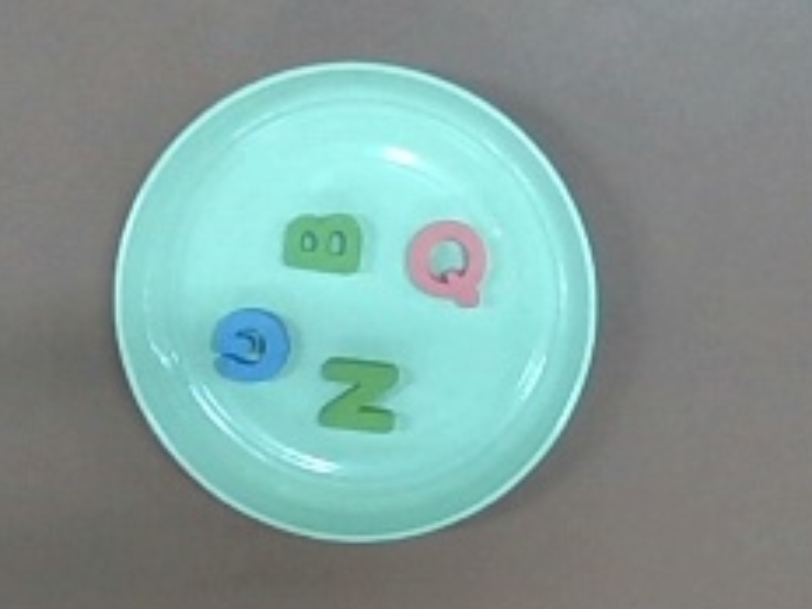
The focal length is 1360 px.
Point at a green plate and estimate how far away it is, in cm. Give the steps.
Location: (355, 257)
Edges: (117, 302), (596, 302)
Span in pixels = 596 - 117 = 479 px
True span: about 19.8 cm
Depth = focal length * true span / span in pixels = 1360 * 19.8 / 479 = 56.2 cm
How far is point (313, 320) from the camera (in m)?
0.58
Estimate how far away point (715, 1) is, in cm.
55.5
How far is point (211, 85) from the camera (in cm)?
56.6
